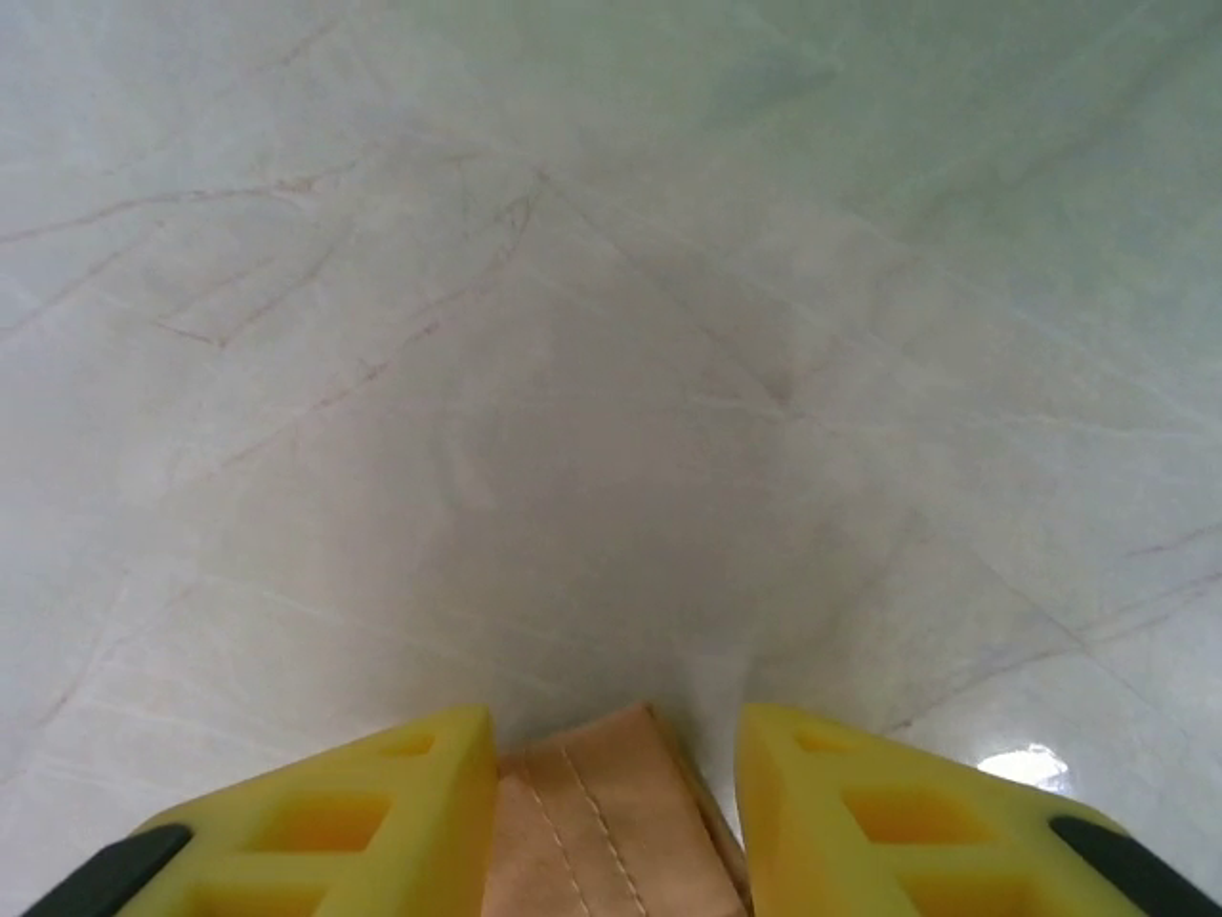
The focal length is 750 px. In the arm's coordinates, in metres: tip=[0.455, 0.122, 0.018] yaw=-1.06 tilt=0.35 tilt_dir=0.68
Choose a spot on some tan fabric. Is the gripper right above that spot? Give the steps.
Tan fabric: pixel (600, 820)
Going straight down, the gripper lands at: (614, 744)
Error right in the picture ≈ -0.001 m
Error up in the picture ≈ -0.008 m
Picture right, in the arm's axes = (cos(yaw), sin(yaw)) = (cos(-1.06), sin(-1.06)) = (0.489, -0.872)
Picture up, in the arm's axes = (-sin(yaw), cos(yaw)) = (0.872, 0.489)
Move = error right × picture right + error up × picture up = -0.001 × (0.489, -0.872) + (-0.008) × (0.872, 0.489) = (-0.007, -0.003) m
Goal = tip + move = (0.455, 0.122) + (-0.007, -0.003) = (0.448, 0.119) m
Distance to move = √((-0.007)² + (-0.003)²) = 0.008 m
Lined up (within 0.02 m)? 0.008 < 0.02, so yes
